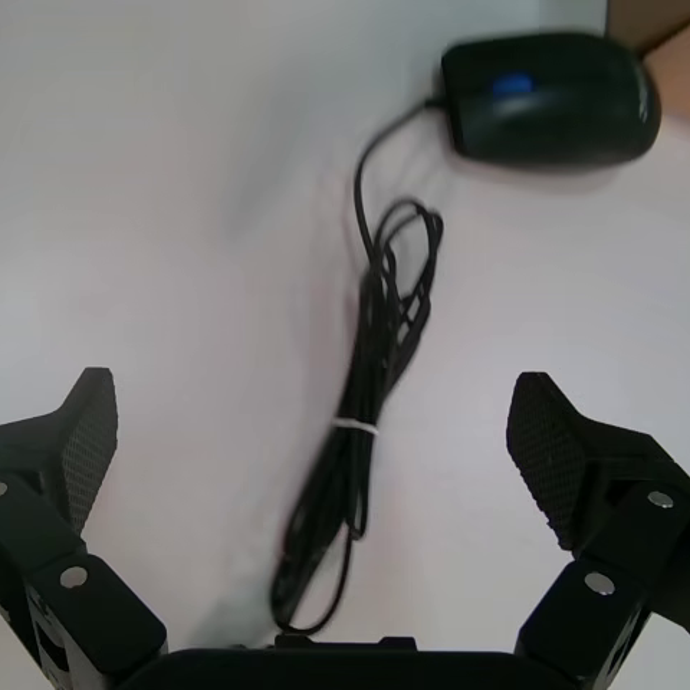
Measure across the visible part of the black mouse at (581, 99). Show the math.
Real size ~ 10.3 cm
Opposite edges: (442, 99), (659, 99)
Apparent size = 659 - 442 = 217 px
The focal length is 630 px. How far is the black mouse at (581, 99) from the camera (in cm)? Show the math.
Depth = focal length * real size / apparent size = 630 * 10.3 / 217 = 29.9 cm
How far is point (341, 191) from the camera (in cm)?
27.5
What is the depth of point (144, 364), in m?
0.240
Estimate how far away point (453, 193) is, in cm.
29.1
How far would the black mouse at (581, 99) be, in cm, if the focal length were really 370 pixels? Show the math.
Depth = focal length * real size / apparent size = 370 * 10.3 / 217 = 17.6 cm
